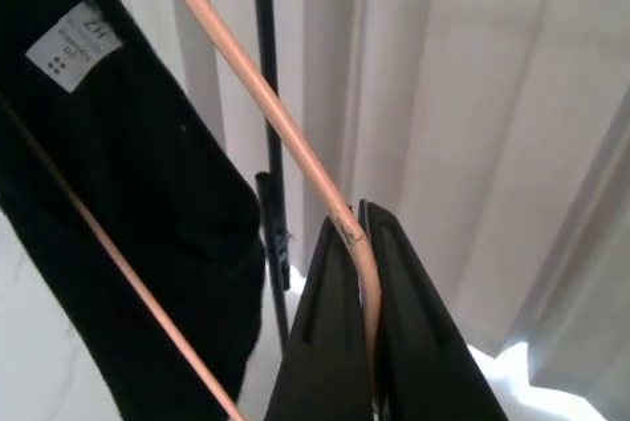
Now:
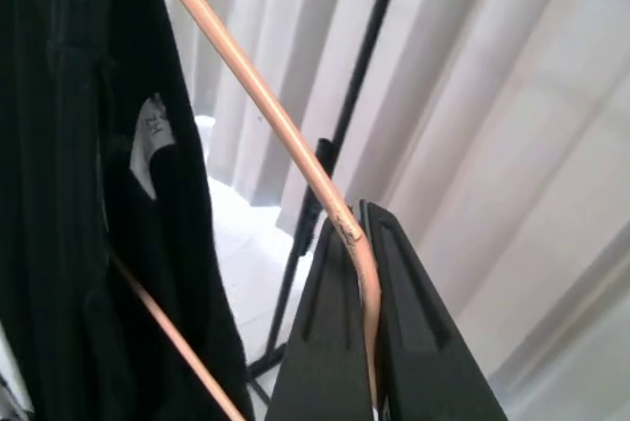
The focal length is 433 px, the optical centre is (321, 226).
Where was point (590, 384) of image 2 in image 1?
[614, 301]
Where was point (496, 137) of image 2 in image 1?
[439, 87]
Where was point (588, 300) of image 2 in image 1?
[587, 223]
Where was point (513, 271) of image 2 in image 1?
[502, 216]
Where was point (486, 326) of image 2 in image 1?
[491, 275]
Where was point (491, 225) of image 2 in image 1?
[464, 178]
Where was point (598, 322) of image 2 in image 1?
[604, 240]
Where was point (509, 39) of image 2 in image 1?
out of view
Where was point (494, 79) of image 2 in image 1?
[415, 26]
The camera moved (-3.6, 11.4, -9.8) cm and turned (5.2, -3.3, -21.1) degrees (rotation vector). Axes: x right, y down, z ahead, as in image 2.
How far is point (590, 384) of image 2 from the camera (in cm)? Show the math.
Match in image 1: (614, 301)
Lens distortion: small
Corrected for the turn = (614, 301) rotated by (-5.2, 3.3, 21.1) degrees = (603, 459)
Disparity in y = 459 - 384 = 75 px
Pixels from centre = 459 - 226 = 233 px
Depth = (focal length × move down - pixels from centre × move ahead) / disparity = (433 × 11.4 - 233 × (-9.8)) / 75 = (4936.2 - (-2283.4)) / 75 = 7219.6 / 75 = 96.3 cm
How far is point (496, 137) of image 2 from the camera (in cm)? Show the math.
Match in image 1: (439, 87)
Lens distortion: small
Corrected for the turn = (439, 87) rotated by (-5.2, 3.3, 21.1) degrees = (498, 182)
Disparity in y = 182 - 137 = 45 px
Pixels from centre = 182 - 226 = -44 px
Depth = (focal length × move down - pixels from centre × move ahead) / disparity = (433 × 11.4 - (-44) × (-9.8)) / 45 = (4936.2 - 431.2) / 45 = 4505 / 45 = 100.1 cm
